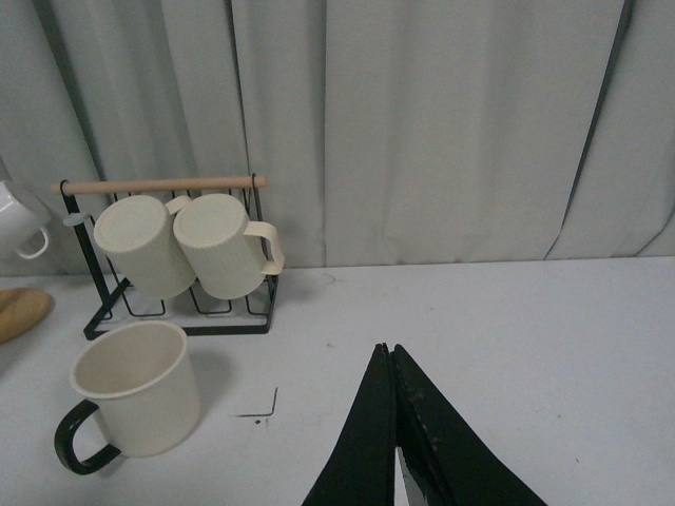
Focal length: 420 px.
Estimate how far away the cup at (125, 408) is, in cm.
36.6
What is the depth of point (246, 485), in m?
0.346
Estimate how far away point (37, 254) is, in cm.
51.9
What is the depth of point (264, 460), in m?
0.365
